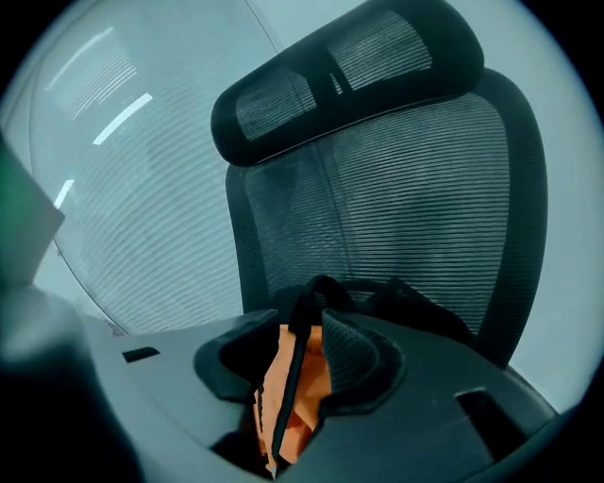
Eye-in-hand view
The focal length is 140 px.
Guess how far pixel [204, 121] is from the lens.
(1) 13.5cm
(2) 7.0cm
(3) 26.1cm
3
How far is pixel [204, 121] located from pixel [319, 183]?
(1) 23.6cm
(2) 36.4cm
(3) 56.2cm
2
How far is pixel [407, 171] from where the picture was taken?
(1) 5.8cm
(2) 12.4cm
2
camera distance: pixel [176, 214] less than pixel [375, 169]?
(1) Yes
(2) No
2
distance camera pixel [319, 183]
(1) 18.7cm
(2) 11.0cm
1
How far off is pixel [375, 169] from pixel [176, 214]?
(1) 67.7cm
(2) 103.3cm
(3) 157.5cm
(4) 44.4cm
4
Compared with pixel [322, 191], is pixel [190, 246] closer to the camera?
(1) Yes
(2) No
2
